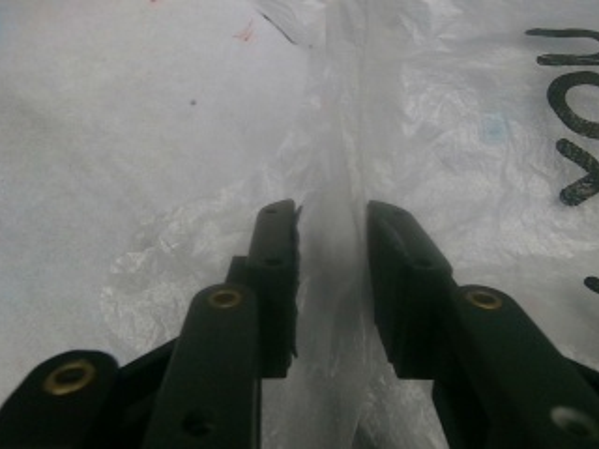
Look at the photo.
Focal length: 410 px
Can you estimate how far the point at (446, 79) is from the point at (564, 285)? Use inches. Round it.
about 3 in
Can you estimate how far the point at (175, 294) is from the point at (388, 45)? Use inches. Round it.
about 4 in
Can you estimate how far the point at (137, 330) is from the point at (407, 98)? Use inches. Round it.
about 4 in
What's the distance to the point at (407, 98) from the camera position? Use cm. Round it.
about 12 cm
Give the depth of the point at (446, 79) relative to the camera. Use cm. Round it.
about 13 cm
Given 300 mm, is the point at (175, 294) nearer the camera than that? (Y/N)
Y
